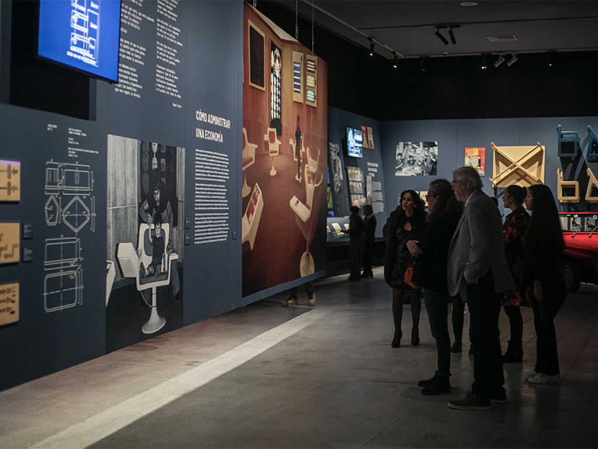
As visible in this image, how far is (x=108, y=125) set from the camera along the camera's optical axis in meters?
4.17

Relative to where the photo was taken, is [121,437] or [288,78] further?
[288,78]

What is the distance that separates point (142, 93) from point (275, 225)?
3251mm

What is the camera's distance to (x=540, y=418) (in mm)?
4059

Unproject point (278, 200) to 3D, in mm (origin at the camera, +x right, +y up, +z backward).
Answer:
(-253, 296, -7594)

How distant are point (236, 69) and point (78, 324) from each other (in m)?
3.24

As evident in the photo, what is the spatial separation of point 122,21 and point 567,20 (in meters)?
10.8

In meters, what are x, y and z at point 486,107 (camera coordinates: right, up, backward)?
(4.85, 3.02, -16.11)

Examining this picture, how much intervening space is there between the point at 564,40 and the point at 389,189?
5.61 m

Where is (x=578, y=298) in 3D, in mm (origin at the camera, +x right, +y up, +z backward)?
(4546, -1202, -10117)

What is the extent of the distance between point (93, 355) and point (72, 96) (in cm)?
169

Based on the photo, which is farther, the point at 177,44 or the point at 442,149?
the point at 442,149

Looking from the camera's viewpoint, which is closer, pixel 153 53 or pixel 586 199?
pixel 153 53

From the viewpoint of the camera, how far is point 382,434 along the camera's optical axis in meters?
3.73

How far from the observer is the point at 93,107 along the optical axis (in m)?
3.99

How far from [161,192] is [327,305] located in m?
4.89

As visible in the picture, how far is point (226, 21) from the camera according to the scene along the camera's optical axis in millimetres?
5957

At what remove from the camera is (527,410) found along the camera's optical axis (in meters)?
4.24

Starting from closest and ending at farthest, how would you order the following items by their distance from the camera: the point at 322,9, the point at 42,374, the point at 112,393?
the point at 42,374 < the point at 112,393 < the point at 322,9

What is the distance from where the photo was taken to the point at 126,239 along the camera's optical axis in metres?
4.42

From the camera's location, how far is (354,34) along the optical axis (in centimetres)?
1398

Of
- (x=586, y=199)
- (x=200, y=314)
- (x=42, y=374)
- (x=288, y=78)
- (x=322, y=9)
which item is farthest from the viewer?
(x=586, y=199)

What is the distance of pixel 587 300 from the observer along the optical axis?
9914mm
